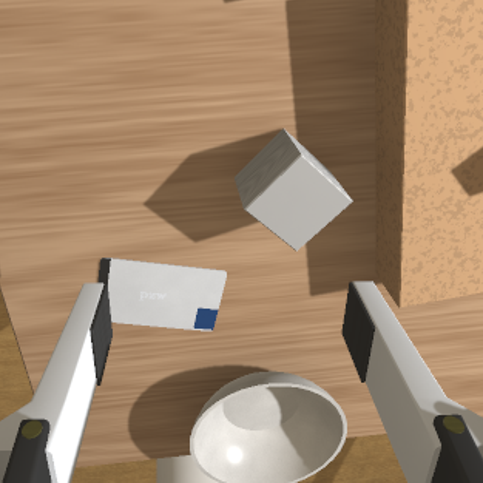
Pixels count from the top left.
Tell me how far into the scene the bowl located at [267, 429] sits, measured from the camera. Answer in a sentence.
The range from the camera to the bowl is 38.5 cm.
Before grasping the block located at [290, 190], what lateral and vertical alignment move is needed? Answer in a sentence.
The in-plane displacement between the gripper axis and the block located at [290, 190] amounts to 3.8 cm right and 1.1 cm up.
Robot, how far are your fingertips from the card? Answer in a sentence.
The distance separating the card from the fingertips is 15.5 cm.
